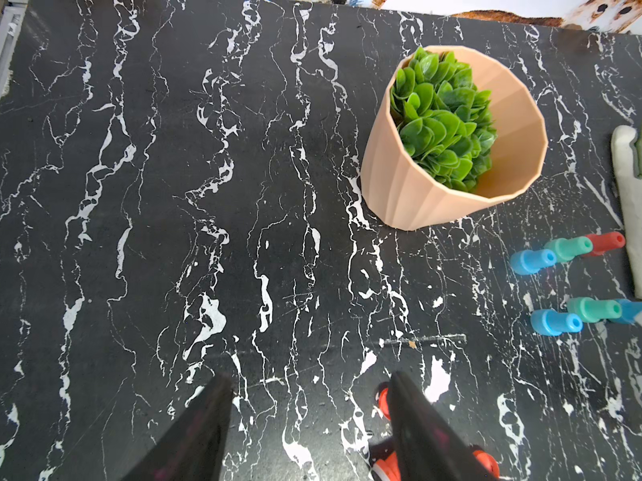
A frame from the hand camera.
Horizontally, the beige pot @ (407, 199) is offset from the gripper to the right.
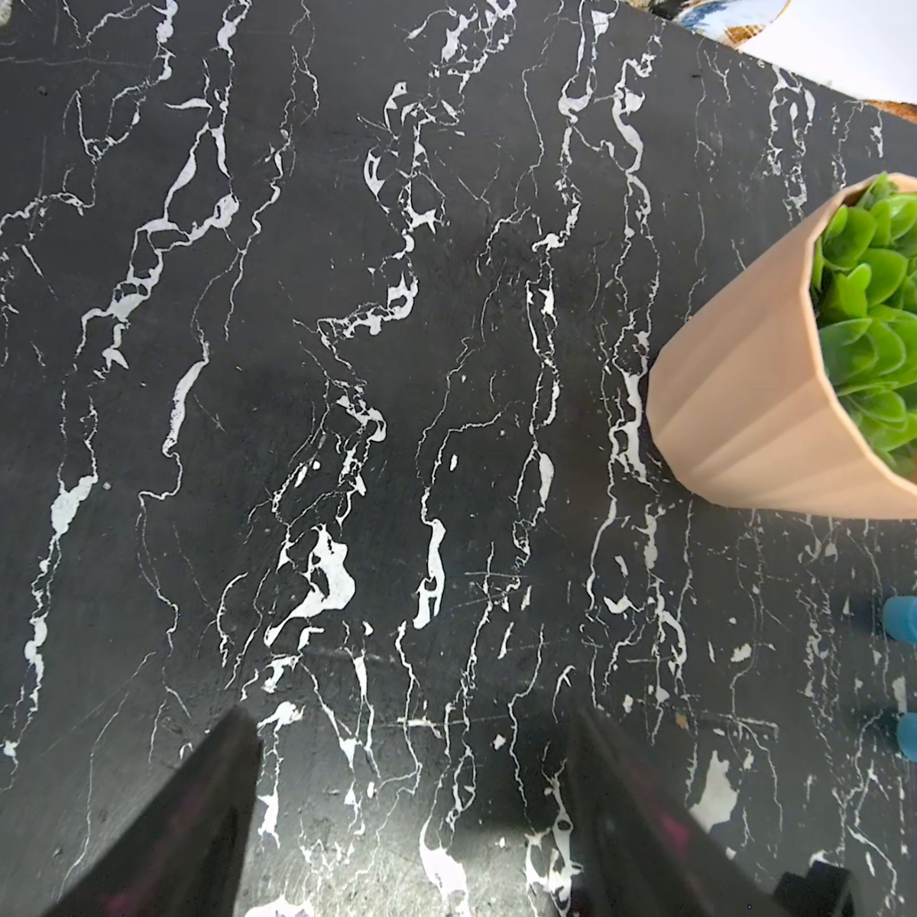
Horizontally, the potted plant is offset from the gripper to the right.
